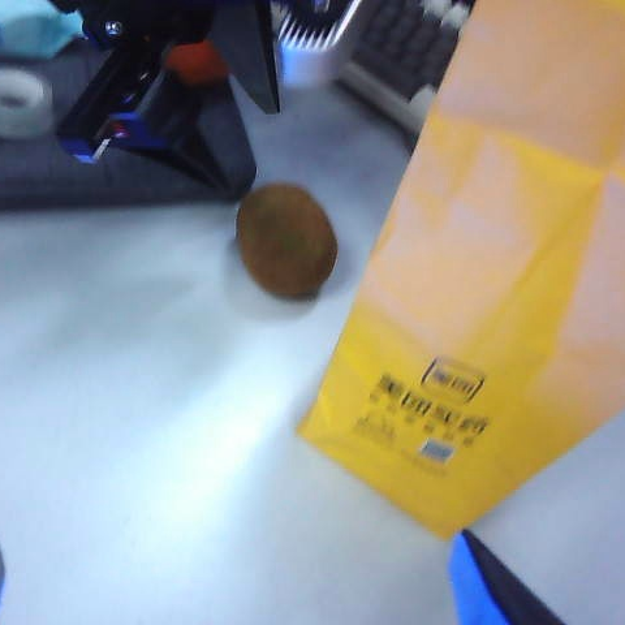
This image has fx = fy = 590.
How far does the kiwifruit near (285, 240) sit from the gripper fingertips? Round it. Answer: Around 26 centimetres to the kiwifruit near (285, 240).
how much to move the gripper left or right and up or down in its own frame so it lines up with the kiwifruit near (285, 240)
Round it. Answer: Go 1 centimetre to the right and 6 centimetres down.
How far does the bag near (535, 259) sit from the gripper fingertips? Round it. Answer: Around 12 centimetres to the bag near (535, 259).
